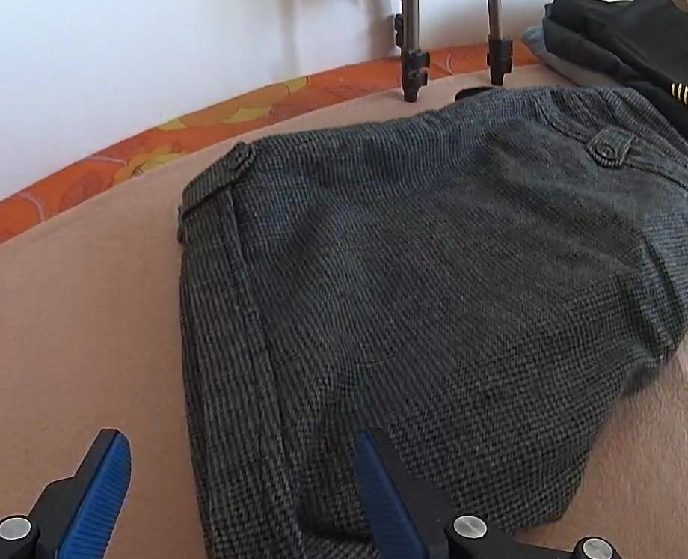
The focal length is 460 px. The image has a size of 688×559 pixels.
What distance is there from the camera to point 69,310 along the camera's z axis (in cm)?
25.0

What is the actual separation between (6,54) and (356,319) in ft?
1.113

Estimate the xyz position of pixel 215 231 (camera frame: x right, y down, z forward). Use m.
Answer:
(-0.071, -0.027, 0.247)

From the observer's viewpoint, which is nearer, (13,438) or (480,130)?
(13,438)

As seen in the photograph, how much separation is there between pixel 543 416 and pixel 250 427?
0.408 feet

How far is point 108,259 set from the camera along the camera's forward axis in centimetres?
27.5

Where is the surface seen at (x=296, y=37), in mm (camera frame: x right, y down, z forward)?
(-37, -253, 429)

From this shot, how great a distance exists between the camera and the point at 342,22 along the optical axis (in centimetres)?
44.2

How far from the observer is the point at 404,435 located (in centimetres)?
17.1

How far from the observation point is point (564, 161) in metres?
0.280

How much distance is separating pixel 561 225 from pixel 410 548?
0.213 m

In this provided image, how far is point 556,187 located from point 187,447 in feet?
0.836

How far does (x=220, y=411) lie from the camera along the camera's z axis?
19.1 cm

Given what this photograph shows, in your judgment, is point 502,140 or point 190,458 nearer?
point 190,458

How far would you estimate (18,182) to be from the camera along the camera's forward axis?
338 mm

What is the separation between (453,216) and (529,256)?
0.054 meters

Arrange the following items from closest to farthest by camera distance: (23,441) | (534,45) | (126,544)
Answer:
(126,544) < (23,441) < (534,45)

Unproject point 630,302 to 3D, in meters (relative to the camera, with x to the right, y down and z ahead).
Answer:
(0.142, 0.008, 0.191)

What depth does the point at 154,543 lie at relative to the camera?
0.536 feet

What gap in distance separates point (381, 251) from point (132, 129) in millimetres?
297

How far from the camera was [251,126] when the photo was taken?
15.59 inches

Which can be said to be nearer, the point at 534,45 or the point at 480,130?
the point at 480,130

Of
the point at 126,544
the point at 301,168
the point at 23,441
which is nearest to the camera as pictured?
the point at 126,544
